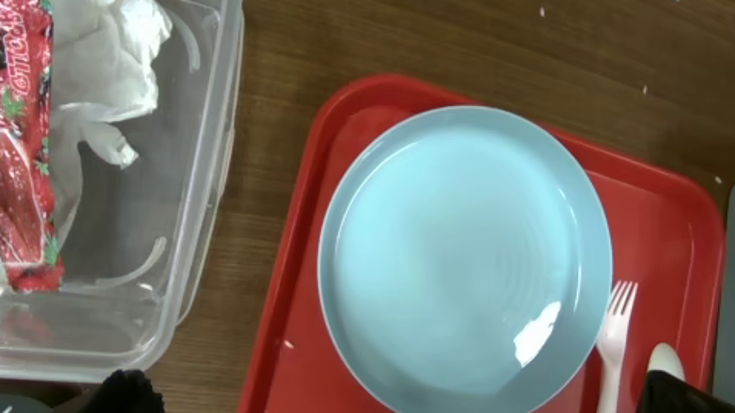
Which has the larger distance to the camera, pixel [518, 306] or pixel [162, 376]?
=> Pixel [518, 306].
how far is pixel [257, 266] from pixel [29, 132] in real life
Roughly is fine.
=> Approx. 12 cm.
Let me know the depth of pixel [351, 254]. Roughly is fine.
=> Approx. 28 cm.
